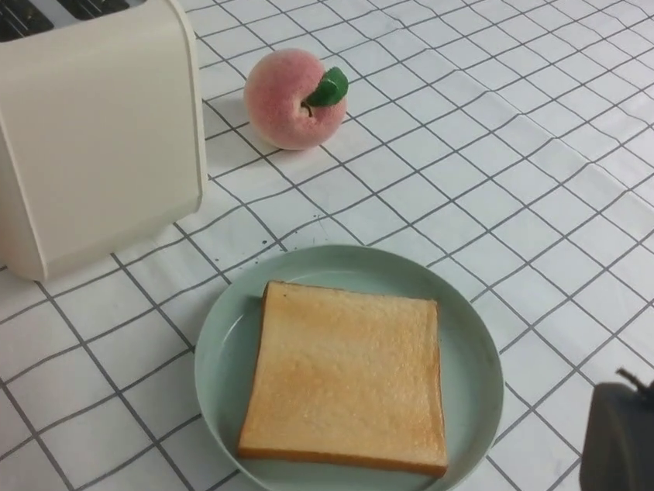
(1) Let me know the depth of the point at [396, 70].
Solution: It's about 66.1 centimetres away.
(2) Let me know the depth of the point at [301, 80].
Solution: It's about 51.5 centimetres away.
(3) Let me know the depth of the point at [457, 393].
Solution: It's about 42.9 centimetres away.
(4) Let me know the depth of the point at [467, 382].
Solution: It's about 43.2 centimetres away.
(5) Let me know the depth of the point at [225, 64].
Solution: It's about 62.9 centimetres away.
